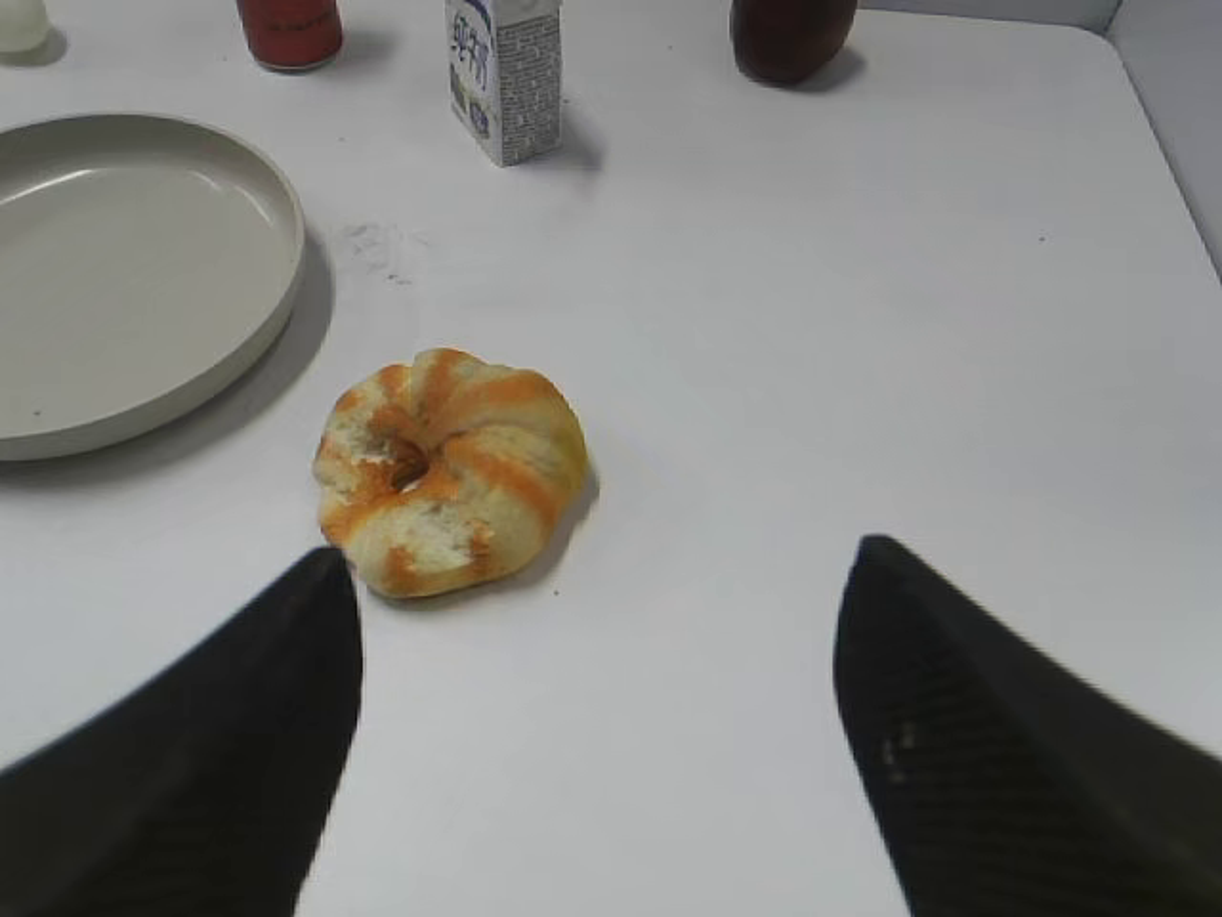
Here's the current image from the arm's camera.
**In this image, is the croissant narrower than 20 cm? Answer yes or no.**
yes

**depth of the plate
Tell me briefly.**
The plate sits about 47.1 cm away.

